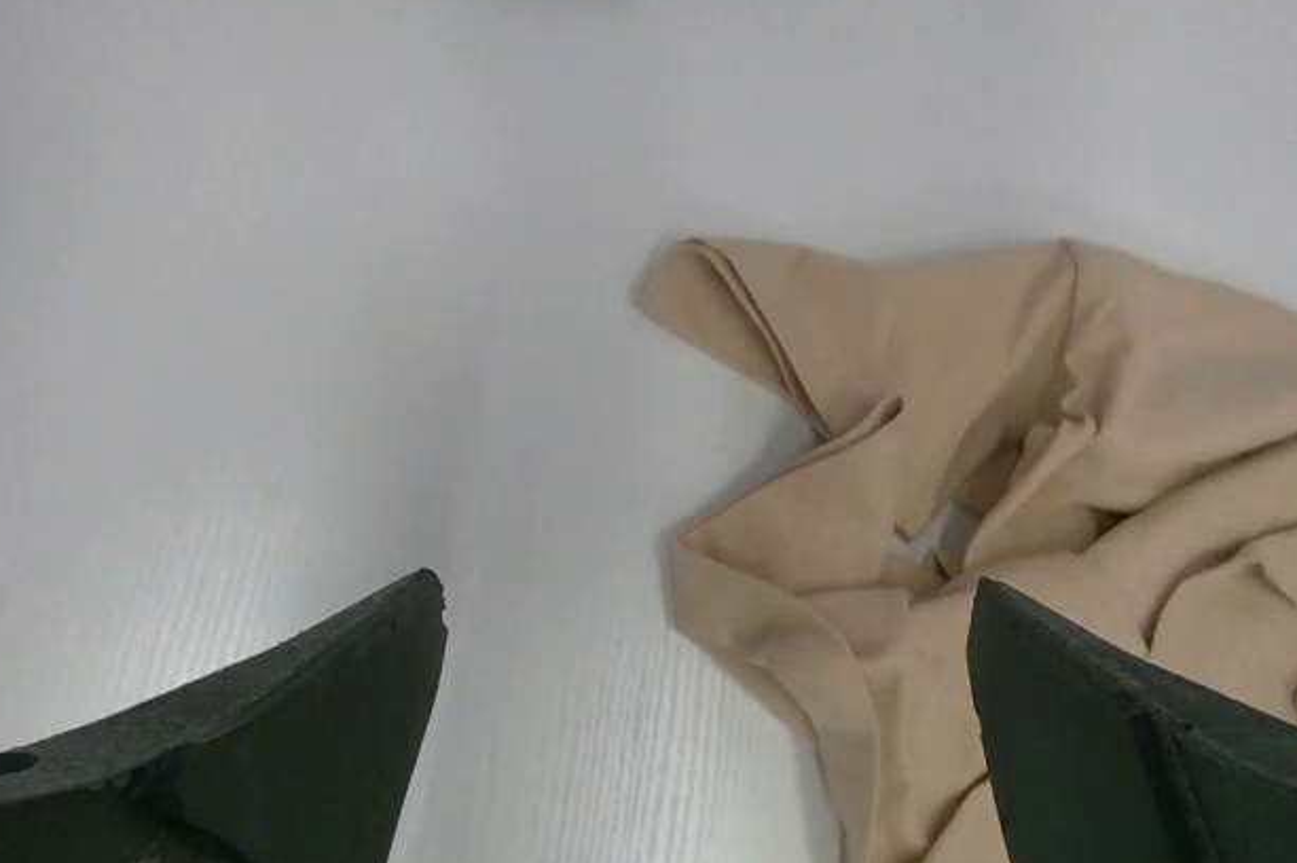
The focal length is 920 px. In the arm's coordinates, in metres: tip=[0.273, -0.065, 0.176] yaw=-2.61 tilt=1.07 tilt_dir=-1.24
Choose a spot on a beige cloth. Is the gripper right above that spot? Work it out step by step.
Beige cloth: pixel (1289, 512)
Going straight down, the gripper lands at: (528, 610)
Offset right in the picture ≈ 0.330 m
Offset up in the picture ≈ 0.048 m
Picture right, in the arm's axes = (cos(yaw), sin(yaw)) = (cos(-2.61), sin(-2.61)) = (-0.862, -0.507)
Picture up, in the arm's axes = (-sin(yaw), cos(yaw)) = (0.507, -0.862)
Move = offset right · picture right + offset up · picture up = 0.330 · (-0.862, -0.507) + 0.048 · (0.507, -0.862) = (-0.260, -0.209) m
Goal = tip + move = (0.273, -0.065) + (-0.260, -0.209) = (0.013, -0.274) m
Distance to move = √((-0.260)² + (-0.209)²) = 0.334 m
Lined up (within 0.02 m)? 0.334 ≥ 0.02, so no
